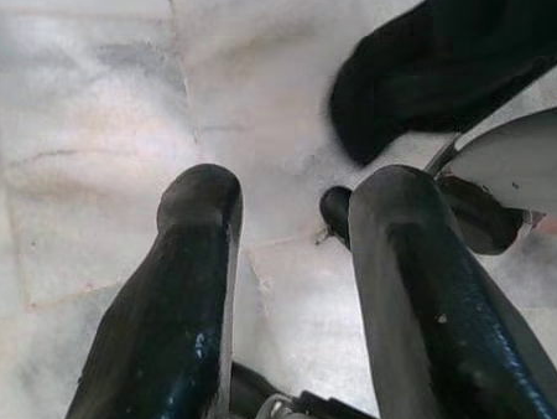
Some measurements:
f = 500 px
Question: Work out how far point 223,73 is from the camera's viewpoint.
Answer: 28.6 inches

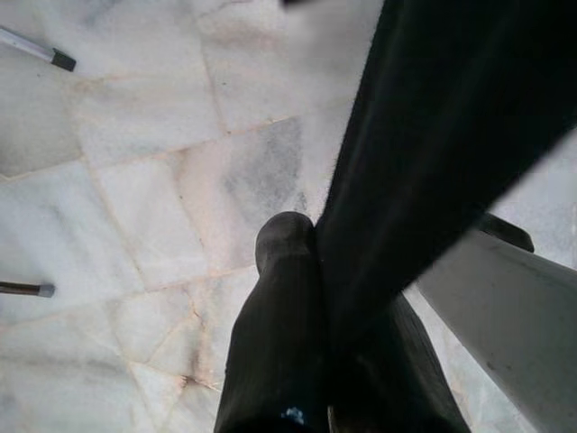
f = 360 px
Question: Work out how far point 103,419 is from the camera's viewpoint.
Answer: 32.2 inches

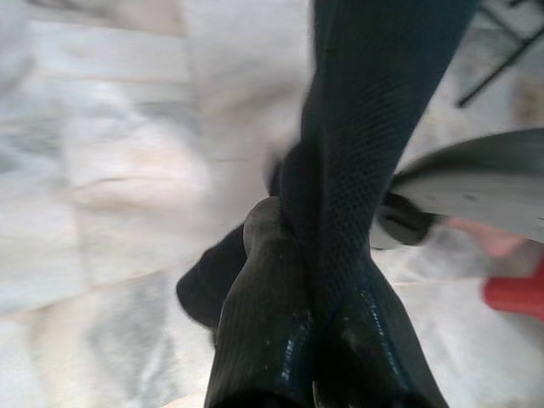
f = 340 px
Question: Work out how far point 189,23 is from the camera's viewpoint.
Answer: 31.8 inches

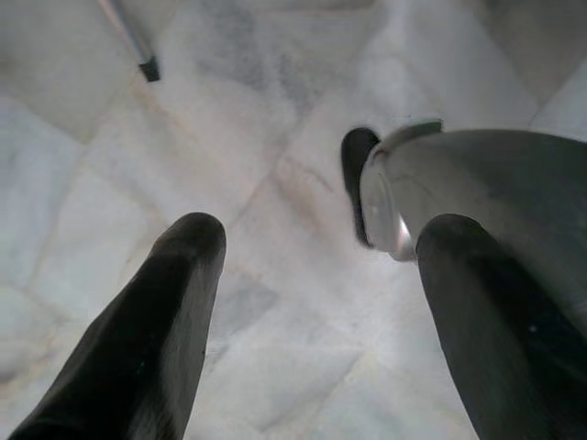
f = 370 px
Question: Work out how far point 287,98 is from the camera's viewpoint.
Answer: 22.1 inches

